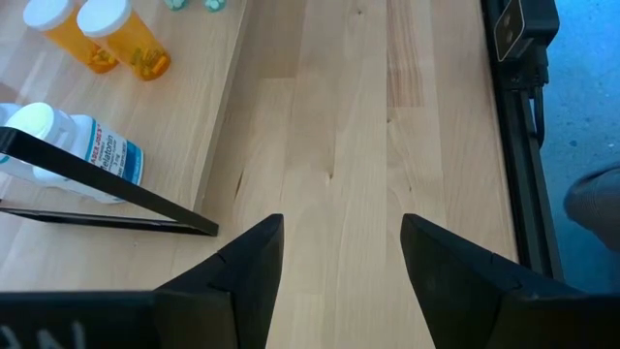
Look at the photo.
**Question:** Quick one: depth of the surface at (452, 146)?
**Answer:** The surface at (452, 146) sits about 28.0cm away.

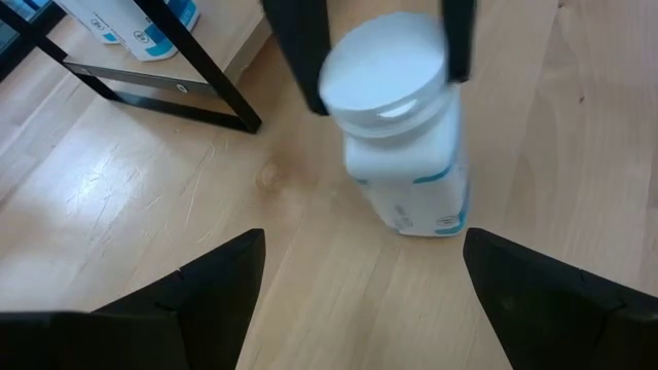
**Question:** Quick one: depth of the surface at (213, 189)?
**Answer:** The surface at (213, 189) sits about 21.5cm away.

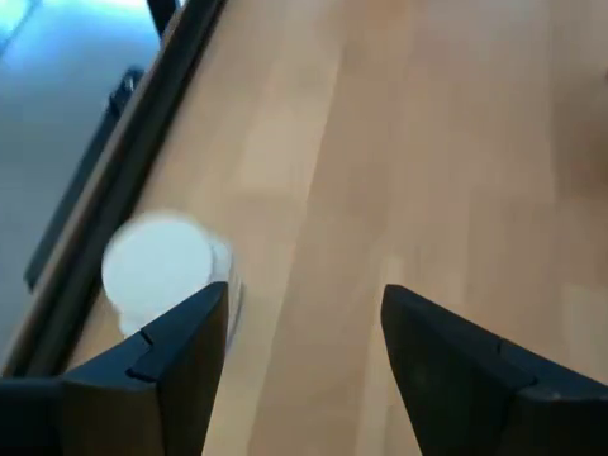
**Question:** Quick one: depth of the surface at (5, 36)?
**Answer:** The surface at (5, 36) sits about 147.9cm away.

